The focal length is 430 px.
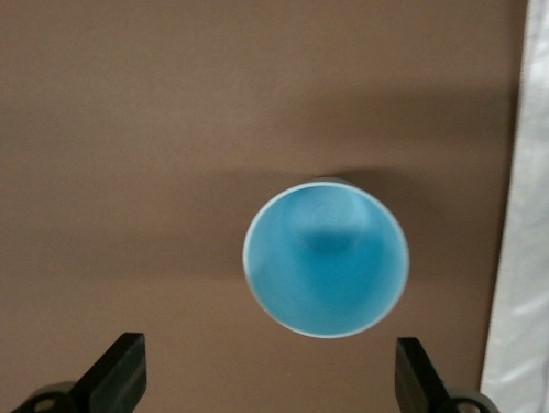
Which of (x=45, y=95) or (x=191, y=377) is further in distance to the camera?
(x=191, y=377)

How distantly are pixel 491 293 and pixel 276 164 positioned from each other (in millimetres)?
164

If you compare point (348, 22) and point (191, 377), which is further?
point (191, 377)

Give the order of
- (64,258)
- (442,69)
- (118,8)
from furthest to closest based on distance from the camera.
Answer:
(64,258), (118,8), (442,69)

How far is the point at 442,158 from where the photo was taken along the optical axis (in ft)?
0.85

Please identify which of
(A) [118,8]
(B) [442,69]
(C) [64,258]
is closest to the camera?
(B) [442,69]

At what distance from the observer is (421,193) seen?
0.27 metres

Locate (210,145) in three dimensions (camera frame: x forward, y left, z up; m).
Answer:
(0.279, 0.041, 0.039)

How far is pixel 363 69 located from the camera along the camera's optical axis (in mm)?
255

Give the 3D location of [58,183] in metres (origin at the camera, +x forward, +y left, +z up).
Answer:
(0.300, 0.148, 0.016)

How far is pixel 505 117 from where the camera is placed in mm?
249

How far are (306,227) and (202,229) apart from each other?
7.0cm

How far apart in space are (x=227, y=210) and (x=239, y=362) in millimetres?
112

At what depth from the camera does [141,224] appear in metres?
0.30

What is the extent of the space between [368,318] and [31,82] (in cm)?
26.0

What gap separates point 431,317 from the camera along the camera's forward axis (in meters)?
0.28

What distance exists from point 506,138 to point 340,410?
21.7 cm

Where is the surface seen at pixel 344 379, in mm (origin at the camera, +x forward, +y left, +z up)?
(301, -50, -122)

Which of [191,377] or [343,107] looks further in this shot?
[191,377]

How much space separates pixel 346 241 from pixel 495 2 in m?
0.17

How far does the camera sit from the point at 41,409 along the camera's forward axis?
4.21 inches

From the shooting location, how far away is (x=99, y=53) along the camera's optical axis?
0.907ft

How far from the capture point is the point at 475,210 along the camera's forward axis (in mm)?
263
